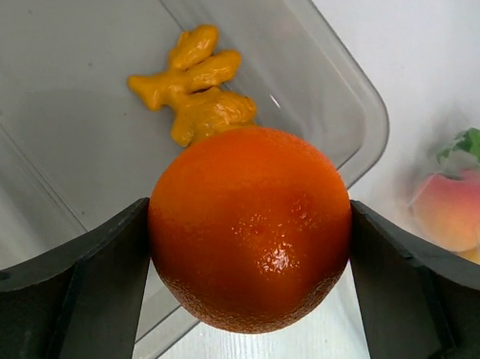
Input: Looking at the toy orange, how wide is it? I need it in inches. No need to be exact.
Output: about 3 inches
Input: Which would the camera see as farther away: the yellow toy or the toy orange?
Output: the yellow toy
